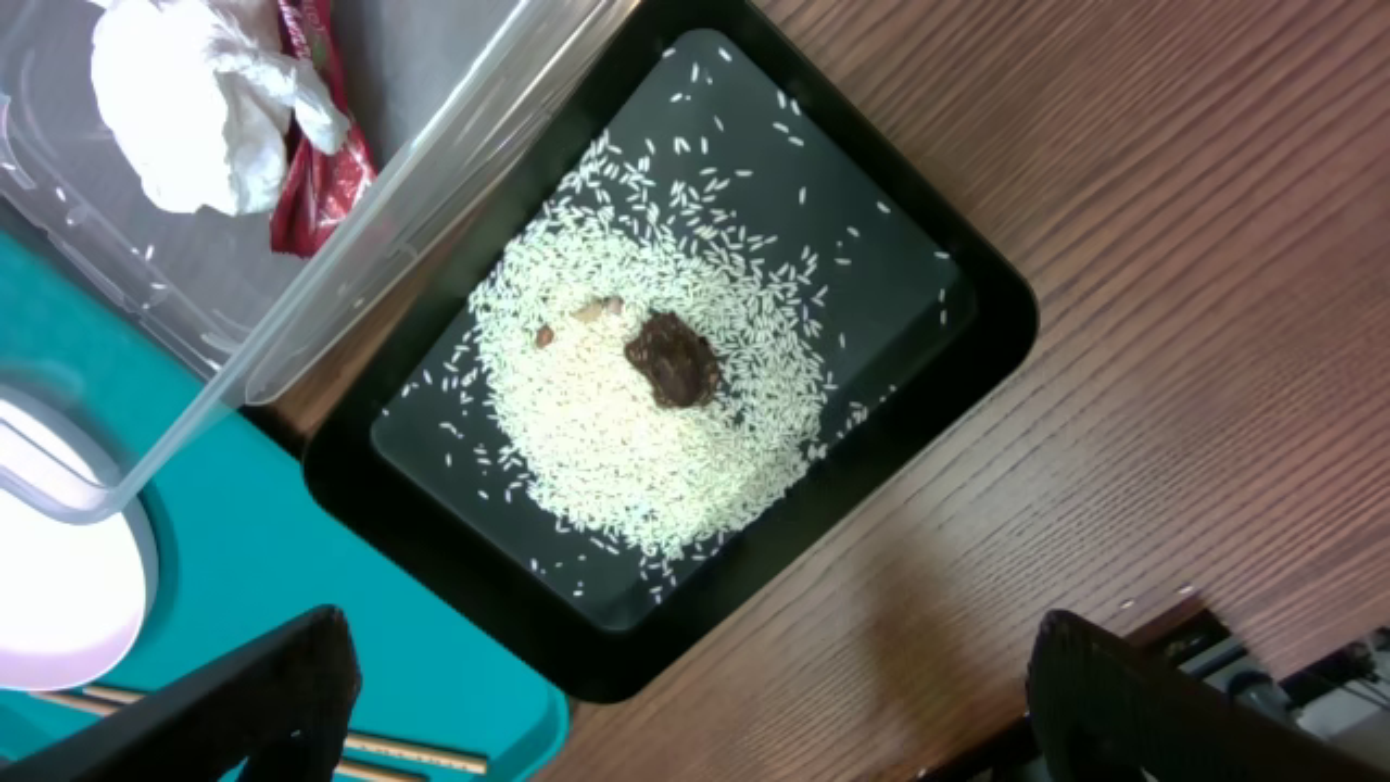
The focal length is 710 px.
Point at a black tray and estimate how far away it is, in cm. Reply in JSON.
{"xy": [596, 633], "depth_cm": 36.6}
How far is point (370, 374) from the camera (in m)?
0.327
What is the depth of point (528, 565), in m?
0.360
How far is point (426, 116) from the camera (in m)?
0.288
